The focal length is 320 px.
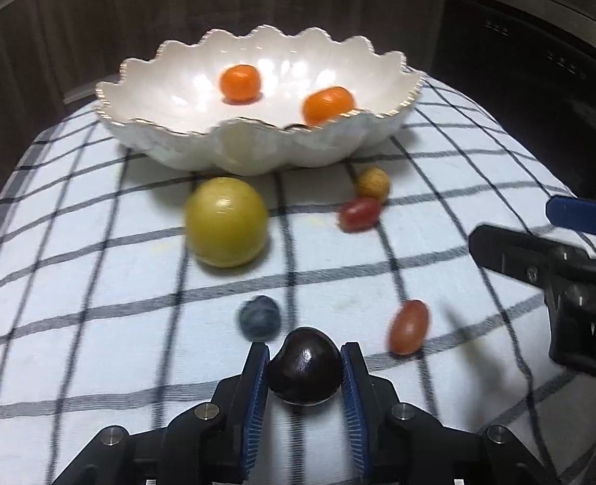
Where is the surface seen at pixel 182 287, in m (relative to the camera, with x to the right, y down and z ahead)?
(-0.064, 0.024, 0.168)

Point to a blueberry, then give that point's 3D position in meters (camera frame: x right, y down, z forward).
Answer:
[260, 316], at (-0.018, 0.034, 0.144)

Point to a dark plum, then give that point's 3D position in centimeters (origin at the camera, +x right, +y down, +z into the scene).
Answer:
(306, 373), at (0.3, 4.6, 10.5)

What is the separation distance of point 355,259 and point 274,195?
7.5 centimetres

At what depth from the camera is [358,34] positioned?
0.69 metres

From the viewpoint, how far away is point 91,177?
238mm

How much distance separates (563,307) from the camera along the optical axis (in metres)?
0.06

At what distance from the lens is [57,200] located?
218mm

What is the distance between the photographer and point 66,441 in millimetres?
102

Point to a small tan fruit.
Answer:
[373,183]

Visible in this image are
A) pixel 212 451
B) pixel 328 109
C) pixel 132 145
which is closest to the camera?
pixel 212 451

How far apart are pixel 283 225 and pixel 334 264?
0.04 meters

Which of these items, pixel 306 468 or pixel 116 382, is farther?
pixel 116 382

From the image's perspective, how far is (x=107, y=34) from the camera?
0.52m

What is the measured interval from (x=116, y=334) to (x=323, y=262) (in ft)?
0.40

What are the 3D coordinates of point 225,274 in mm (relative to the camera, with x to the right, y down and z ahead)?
(-40, 18, 175)

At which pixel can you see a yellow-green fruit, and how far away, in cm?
(226, 222), 15.6 cm

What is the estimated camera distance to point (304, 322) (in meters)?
0.15

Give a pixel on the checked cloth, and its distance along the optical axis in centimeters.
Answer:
(100, 333), 14.5 centimeters

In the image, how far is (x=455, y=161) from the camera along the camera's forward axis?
25.8 cm

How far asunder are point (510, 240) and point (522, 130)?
631 millimetres

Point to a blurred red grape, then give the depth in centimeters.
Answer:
(408,326), 13.7 centimeters

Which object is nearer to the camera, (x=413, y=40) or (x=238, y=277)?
(x=238, y=277)
